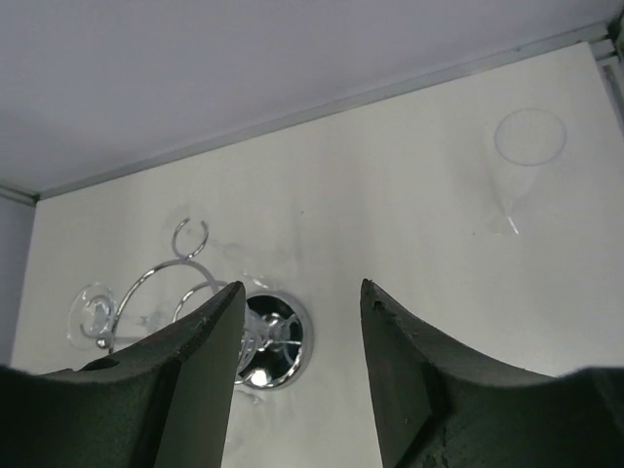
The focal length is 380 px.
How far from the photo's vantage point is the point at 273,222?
631 mm

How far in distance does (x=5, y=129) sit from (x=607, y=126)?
948 millimetres

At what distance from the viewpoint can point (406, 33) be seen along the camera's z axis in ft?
1.743

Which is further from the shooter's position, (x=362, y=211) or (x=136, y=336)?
(x=136, y=336)

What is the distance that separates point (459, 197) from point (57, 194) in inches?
34.10

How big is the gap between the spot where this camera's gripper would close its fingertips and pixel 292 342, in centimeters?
42.4

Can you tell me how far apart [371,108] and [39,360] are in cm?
79.0

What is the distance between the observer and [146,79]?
0.582 meters

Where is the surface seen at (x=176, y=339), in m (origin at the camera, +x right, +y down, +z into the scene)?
(-0.031, 0.024, 0.088)

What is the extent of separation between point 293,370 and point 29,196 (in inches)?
31.18

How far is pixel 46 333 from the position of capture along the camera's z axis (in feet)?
2.486

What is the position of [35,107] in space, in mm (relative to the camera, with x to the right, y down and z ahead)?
(-458, -215, 626)

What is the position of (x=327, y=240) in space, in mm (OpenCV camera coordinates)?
(23, 5, 588)

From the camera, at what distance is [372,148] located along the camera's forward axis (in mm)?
600

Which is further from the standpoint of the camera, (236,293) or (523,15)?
(523,15)

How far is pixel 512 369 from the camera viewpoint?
0.071 m

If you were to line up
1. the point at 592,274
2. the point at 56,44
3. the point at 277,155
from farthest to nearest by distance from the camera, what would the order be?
the point at 277,155 → the point at 56,44 → the point at 592,274

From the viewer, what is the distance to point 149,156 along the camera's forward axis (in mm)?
785

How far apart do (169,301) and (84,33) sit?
420mm

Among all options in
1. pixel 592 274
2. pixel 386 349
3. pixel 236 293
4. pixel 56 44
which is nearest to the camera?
pixel 386 349

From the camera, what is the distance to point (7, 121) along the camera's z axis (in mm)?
654

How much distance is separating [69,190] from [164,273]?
37.2cm

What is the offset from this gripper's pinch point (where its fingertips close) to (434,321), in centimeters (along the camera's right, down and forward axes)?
(16.5, 9.0, 35.2)

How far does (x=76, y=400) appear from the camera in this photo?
0.145ft

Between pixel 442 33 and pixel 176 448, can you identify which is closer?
pixel 176 448

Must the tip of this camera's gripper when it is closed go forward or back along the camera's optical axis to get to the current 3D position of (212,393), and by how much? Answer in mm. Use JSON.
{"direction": "back", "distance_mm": 54}

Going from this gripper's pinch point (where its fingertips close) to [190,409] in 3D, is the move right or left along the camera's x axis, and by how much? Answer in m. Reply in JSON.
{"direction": "left", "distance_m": 0.021}
